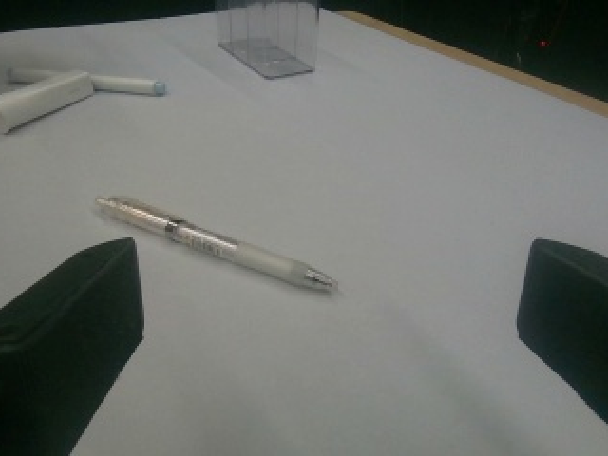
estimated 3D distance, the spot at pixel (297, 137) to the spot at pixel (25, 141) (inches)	8.0
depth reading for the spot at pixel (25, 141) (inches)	11.5
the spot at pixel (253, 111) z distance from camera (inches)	14.0
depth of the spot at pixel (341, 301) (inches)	8.0
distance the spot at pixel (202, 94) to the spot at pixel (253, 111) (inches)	2.3
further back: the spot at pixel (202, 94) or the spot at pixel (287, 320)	spot at pixel (202, 94)
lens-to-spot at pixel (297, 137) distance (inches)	12.8
